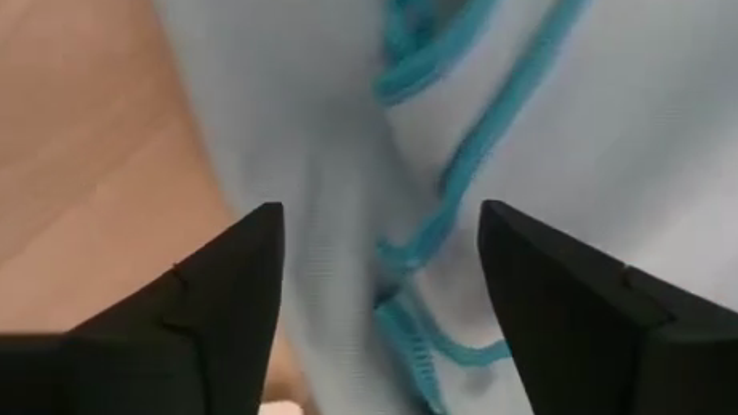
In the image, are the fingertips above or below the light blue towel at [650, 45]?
Below
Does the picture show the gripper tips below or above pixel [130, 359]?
Above
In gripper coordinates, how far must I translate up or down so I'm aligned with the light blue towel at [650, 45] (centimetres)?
Up: 3.1 centimetres
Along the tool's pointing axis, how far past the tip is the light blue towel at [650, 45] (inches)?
1.9 inches
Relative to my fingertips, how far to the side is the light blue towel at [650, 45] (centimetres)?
Right: 7.8 centimetres
